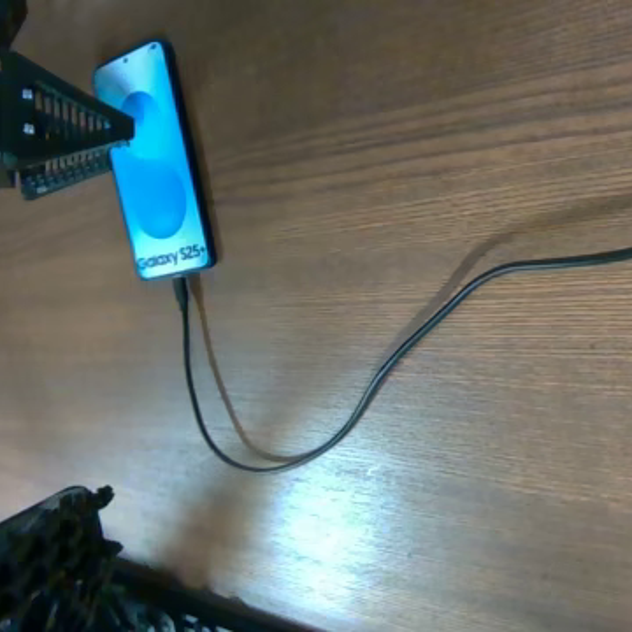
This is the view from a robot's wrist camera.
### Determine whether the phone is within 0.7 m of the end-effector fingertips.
Yes

